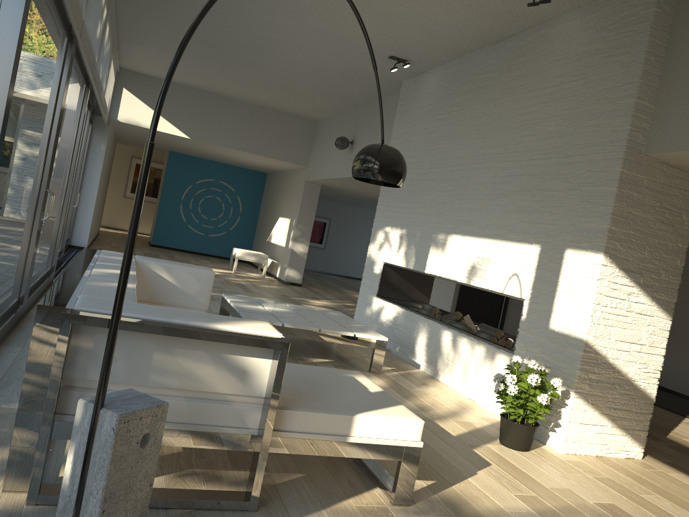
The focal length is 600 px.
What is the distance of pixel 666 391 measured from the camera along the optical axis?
7210 millimetres

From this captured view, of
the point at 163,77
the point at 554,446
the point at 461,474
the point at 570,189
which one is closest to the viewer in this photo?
the point at 461,474

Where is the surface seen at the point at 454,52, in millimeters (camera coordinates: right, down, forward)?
(1075, -1940, 5830)

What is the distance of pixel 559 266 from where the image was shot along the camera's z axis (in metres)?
4.07

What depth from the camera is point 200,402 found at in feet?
7.19

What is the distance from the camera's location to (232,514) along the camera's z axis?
2152 mm

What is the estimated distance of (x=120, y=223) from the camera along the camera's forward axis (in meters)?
16.8

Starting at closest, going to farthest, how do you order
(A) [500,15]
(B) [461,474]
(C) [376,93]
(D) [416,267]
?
(B) [461,474] → (A) [500,15] → (D) [416,267] → (C) [376,93]

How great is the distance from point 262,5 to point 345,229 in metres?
10.7

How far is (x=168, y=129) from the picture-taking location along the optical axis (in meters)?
10.1

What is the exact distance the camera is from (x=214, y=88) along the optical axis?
9858mm

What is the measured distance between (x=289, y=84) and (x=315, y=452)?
6.98 meters

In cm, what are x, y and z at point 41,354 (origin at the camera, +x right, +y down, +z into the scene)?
(-101, 35, 199)

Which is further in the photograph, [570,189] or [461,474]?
[570,189]

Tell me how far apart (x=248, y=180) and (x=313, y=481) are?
12.0 m

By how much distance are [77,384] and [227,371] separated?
51cm

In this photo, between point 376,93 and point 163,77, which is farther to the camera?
point 163,77

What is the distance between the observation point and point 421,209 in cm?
611

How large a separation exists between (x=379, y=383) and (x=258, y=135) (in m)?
6.96

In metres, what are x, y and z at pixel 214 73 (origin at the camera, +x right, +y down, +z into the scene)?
(-1.92, -2.61, 8.81)

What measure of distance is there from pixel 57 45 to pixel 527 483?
389cm

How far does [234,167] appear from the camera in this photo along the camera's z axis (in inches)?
549

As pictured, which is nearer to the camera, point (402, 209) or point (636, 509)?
point (636, 509)
